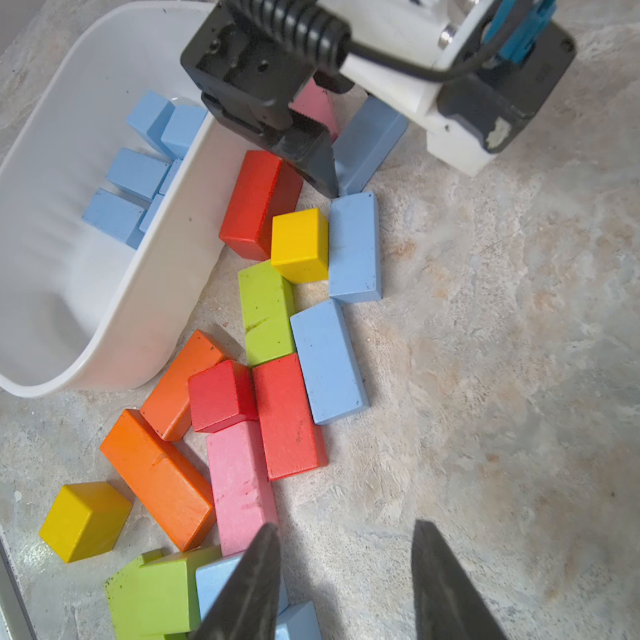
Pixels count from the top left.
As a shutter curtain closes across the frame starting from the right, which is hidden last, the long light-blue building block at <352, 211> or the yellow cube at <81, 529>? the yellow cube
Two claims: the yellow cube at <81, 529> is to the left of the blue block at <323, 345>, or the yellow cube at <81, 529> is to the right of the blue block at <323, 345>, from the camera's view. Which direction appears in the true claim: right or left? left
